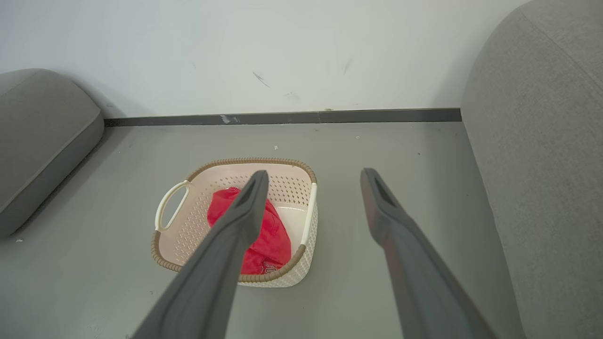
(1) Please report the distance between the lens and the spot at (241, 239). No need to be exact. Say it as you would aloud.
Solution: Eight centimetres.
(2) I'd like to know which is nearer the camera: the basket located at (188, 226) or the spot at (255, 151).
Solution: The basket located at (188, 226).
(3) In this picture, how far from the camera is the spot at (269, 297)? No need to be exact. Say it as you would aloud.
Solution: Forty-four centimetres.
